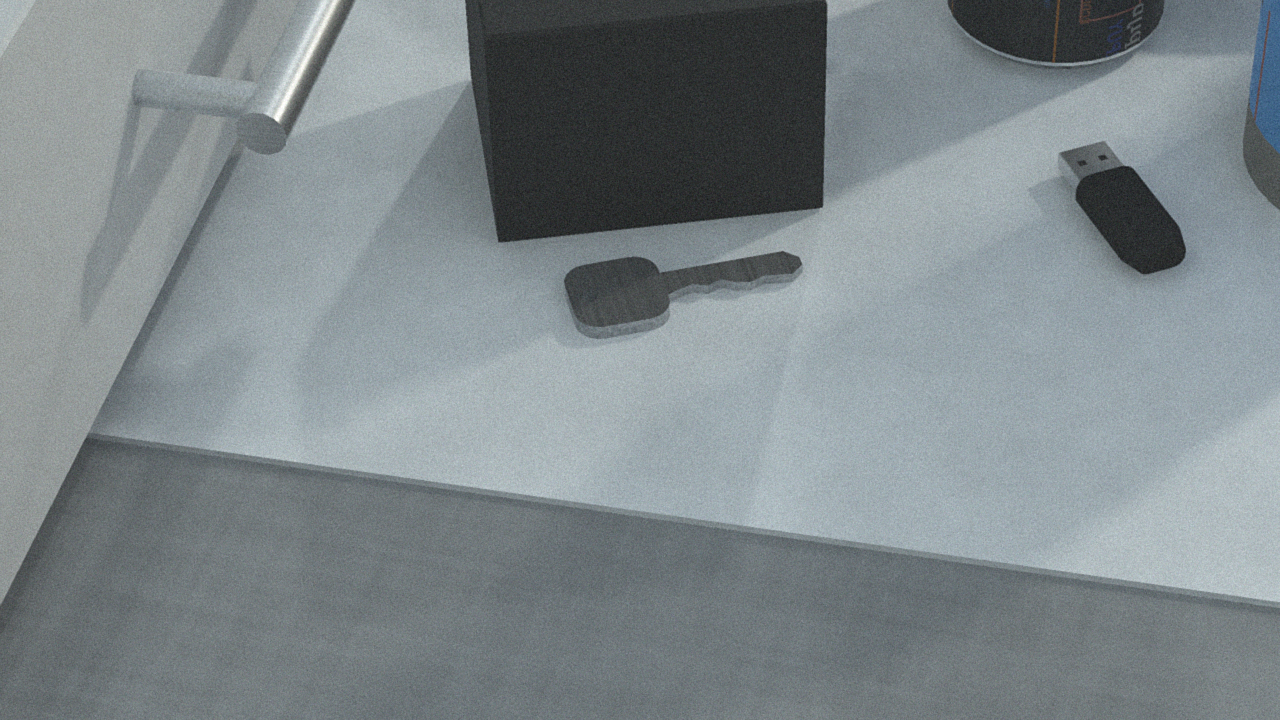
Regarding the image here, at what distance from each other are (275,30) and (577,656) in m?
0.195

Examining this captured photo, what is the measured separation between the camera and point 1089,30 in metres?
0.745

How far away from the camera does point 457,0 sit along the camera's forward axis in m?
0.784

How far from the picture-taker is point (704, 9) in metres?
0.680

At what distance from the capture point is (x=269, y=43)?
29.06 inches

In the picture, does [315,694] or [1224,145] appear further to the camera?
[1224,145]

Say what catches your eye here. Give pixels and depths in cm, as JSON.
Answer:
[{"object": "plug", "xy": [1123, 208], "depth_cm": 70.5}, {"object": "key", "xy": [650, 292], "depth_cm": 69.6}]

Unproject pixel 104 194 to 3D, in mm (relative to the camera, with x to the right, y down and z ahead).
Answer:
(-110, -34, 643)

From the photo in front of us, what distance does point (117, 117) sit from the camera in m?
0.645

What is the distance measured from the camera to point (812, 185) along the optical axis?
2.346 ft

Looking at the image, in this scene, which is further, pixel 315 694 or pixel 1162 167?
pixel 1162 167

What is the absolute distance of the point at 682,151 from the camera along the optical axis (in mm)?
703

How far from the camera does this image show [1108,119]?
0.743m

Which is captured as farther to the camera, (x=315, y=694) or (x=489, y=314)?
(x=489, y=314)

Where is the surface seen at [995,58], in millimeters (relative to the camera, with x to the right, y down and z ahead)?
(86, -73, 761)

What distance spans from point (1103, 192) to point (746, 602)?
14.3 centimetres

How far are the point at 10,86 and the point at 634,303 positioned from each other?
163mm

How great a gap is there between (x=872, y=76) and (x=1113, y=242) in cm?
8.5
